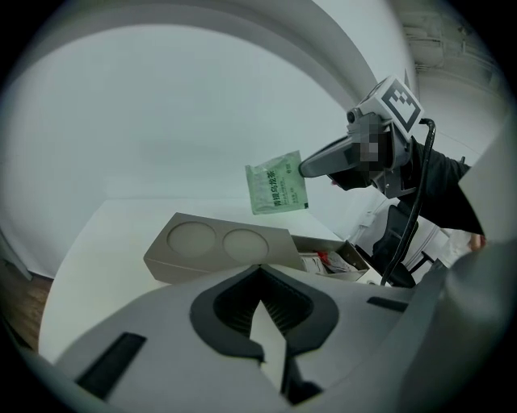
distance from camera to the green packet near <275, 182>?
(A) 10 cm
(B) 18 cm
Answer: B
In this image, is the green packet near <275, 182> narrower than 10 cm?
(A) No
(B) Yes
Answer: B
